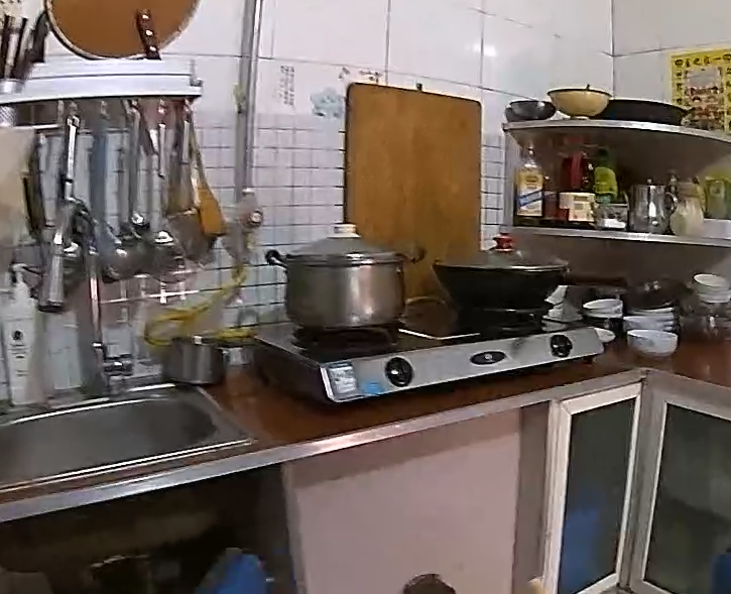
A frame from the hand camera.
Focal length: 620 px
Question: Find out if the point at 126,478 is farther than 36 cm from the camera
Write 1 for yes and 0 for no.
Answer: 1

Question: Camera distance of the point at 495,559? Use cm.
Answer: 128.6 cm

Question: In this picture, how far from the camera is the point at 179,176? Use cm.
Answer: 133.8 cm

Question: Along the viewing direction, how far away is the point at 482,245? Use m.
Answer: 1.818 m

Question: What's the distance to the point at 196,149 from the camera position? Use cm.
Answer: 134.9 cm

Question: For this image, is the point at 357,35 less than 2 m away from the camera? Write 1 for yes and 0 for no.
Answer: 1

